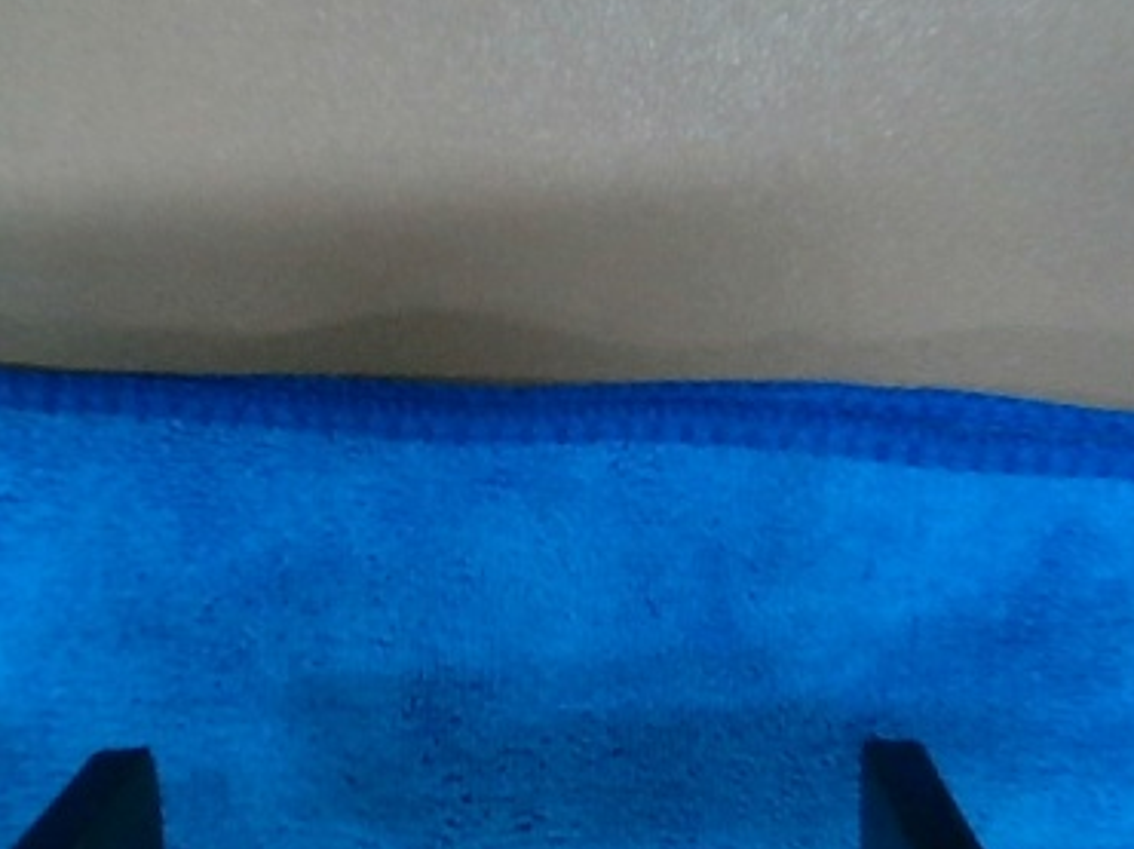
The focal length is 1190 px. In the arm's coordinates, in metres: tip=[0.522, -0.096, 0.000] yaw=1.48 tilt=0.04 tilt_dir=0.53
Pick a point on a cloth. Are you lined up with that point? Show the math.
Cloth: pixel (525, 734)
Going straight down, the gripper lands at: (512, 756)
Error right in the picture ≈ 0.002 m
Error up in the picture ≈ 0.003 m
Picture right, in the arm's axes = (cos(yaw), sin(yaw)) = (cos(1.48), sin(1.48)) = (0.091, 0.996)
Picture up, in the arm's axes = (-sin(yaw), cos(yaw)) = (-0.996, 0.091)
Move = error right * picture right + error up * picture up = 0.002 * (0.091, 0.996) + 0.003 * (-0.996, 0.091) = (-0.003, 0.002) m
Target = tip + move = (0.522, -0.096) + (-0.003, 0.002) = (0.519, -0.094) m
Distance to move = sqrt((-0.003)^2 + 0.002^2) = 0.004 m
Lined up (within 0.02 m)? 0.004 < 0.02, so yes
